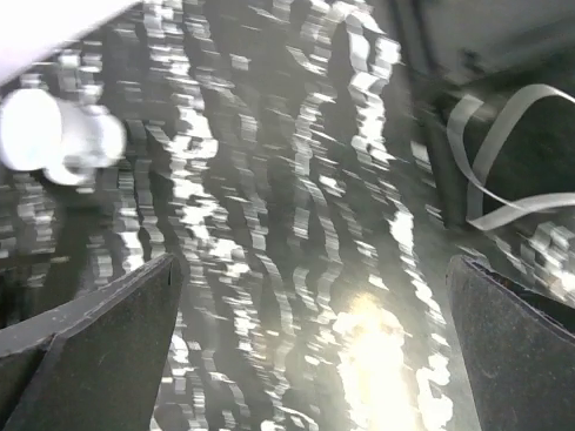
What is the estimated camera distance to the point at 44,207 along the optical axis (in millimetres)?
637

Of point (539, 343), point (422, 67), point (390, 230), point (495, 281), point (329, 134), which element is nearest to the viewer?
point (539, 343)

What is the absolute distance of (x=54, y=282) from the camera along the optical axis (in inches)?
20.36

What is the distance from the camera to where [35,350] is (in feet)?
0.259

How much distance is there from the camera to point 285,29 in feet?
1.507

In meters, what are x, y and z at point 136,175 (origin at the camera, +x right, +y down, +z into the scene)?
(-0.177, -0.047, 0.555)

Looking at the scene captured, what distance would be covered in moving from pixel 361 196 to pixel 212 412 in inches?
11.27

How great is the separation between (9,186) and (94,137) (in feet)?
0.741

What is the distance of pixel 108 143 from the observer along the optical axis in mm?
557

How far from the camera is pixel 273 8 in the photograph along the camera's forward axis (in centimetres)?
46.6

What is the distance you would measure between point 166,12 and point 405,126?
0.318 meters

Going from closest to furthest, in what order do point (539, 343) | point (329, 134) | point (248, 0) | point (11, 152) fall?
point (539, 343)
point (329, 134)
point (248, 0)
point (11, 152)

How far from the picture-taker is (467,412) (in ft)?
1.238

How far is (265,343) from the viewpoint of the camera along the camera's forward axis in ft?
1.546

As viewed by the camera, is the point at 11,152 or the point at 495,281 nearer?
the point at 495,281

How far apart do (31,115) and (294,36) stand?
0.295m

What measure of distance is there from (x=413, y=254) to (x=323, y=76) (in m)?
0.188

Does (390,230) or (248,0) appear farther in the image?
(248,0)

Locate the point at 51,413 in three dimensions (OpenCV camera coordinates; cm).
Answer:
(-4.0, 3.4, 8.1)

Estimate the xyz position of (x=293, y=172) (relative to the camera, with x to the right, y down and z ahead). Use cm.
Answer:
(0.6, -4.3, 45.5)

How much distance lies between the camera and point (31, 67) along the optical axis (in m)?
0.650

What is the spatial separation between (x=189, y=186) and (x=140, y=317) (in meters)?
0.409

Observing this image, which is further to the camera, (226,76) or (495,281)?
(226,76)
